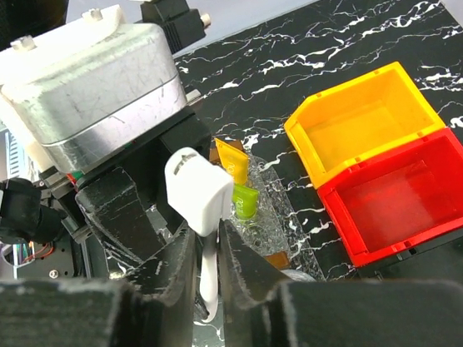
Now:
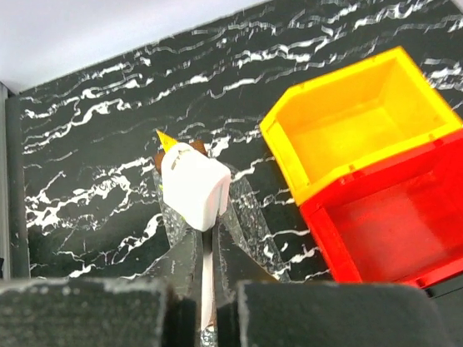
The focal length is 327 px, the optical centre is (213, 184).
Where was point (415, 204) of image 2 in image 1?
[410, 186]
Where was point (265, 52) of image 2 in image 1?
[286, 61]
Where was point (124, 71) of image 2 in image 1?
hidden
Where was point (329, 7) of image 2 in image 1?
[340, 17]
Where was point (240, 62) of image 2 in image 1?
[265, 69]
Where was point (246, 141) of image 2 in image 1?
[272, 137]
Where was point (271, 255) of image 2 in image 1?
[294, 228]
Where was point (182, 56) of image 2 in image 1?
[215, 64]
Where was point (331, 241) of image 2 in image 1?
[342, 217]
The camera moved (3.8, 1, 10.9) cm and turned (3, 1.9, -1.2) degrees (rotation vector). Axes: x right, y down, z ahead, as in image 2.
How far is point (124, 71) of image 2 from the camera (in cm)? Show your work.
In image 1: hidden, so can't triangulate
Depth by eye ≈ 53.9 cm
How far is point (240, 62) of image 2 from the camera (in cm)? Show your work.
In image 1: (265, 69)
Lens distortion: small
Without the rotation = (265, 69) rotated by (-3, -1.9, 1.2) degrees = (255, 89)
Shift in y = 89 − 62 = 27 px
Pixels from centre = 89 − 184 = -95 px
Depth = (focal length × move down − pixels from centre × move ahead) ÷ shift = (327 × 1 − (-95) × 10.9) ÷ 27 = (327 − (-1035.5)) ÷ 27 = 1362.5 ÷ 27 = 50.5 cm
